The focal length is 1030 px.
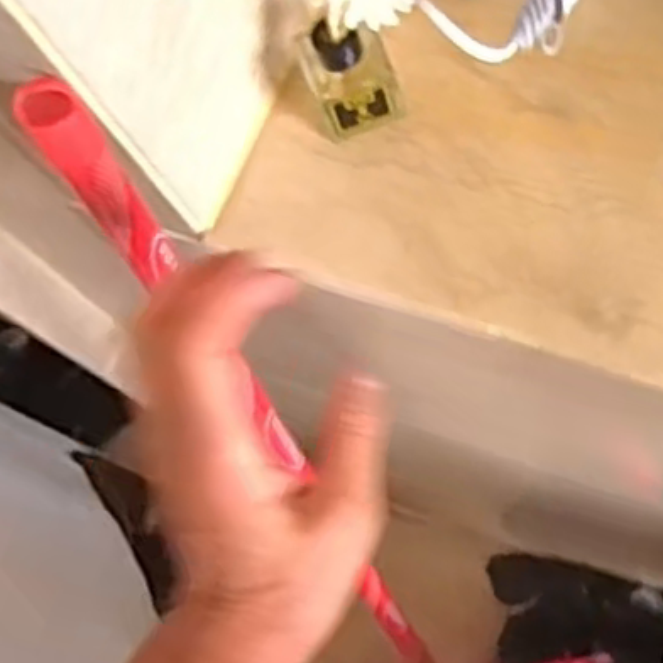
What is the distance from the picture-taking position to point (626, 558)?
114.4 cm

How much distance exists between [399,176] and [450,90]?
0.053 meters

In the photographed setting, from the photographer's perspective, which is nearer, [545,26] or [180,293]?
[180,293]

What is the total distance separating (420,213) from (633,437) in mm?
737

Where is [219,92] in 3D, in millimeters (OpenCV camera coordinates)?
(-51, -112, 490)

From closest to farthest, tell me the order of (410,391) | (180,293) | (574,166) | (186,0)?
(180,293)
(186,0)
(574,166)
(410,391)

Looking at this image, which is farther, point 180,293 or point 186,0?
point 186,0

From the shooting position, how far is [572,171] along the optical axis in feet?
1.605

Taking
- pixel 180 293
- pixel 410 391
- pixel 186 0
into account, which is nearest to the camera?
pixel 180 293

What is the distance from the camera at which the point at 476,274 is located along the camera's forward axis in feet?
1.612

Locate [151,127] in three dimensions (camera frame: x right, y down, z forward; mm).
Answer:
(-74, -87, 449)

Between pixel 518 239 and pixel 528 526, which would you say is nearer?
pixel 518 239

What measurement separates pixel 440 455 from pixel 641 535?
0.242 meters

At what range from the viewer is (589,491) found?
3.833ft

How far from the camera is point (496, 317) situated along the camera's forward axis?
18.84 inches

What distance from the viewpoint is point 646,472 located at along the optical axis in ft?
3.783

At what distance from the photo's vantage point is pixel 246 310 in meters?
0.351

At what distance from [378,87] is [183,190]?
4.03 inches

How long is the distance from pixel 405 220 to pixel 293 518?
19.2 centimetres

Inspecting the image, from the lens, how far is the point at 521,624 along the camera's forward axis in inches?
46.27

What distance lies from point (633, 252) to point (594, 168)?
4.8cm

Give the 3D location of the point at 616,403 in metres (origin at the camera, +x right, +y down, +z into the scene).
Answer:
(0.325, 0.083, 1.156)

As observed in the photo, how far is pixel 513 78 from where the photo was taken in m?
0.509
